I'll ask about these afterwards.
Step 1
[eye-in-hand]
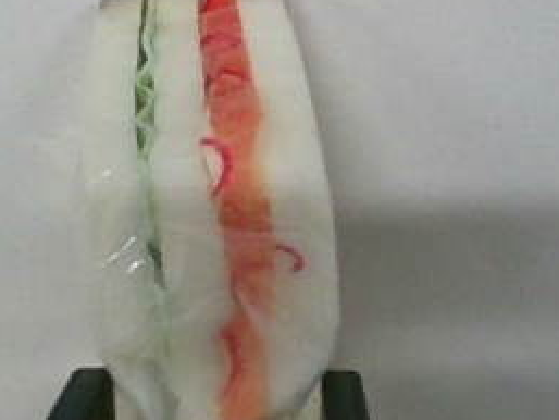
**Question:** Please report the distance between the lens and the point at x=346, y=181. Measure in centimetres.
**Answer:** 22.4cm.

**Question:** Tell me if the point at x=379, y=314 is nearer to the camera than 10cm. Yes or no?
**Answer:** No.

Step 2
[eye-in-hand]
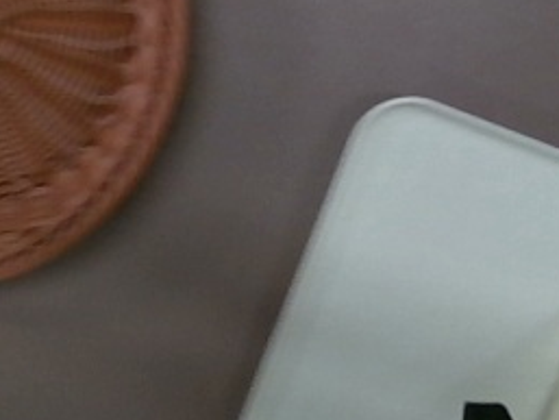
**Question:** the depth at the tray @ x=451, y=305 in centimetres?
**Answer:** 49.8cm.

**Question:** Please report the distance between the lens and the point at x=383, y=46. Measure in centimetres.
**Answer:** 47.9cm.

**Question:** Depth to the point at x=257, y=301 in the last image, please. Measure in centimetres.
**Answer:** 50.5cm.

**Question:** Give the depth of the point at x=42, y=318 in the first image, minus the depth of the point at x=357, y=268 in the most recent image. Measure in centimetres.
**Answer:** -26.9cm.

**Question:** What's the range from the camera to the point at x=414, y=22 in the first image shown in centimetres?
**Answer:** 21.8cm.

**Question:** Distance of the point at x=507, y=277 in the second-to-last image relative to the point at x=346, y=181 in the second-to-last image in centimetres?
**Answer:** 5.1cm.

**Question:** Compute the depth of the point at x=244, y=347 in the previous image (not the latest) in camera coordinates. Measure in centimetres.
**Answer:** 15.4cm.

